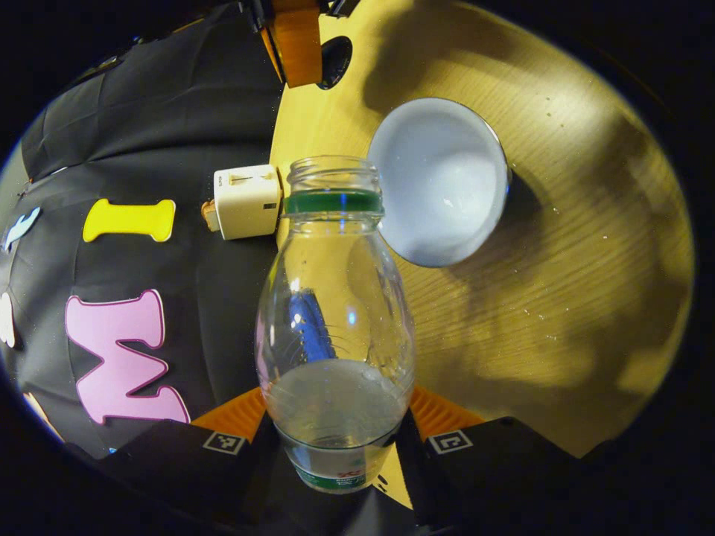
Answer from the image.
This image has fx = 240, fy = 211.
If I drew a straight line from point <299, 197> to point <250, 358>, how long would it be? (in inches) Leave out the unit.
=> 18.3
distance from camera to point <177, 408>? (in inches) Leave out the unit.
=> 10.7
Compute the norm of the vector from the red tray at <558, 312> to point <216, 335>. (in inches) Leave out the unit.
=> No red tray in this image
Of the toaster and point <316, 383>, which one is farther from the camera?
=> toaster
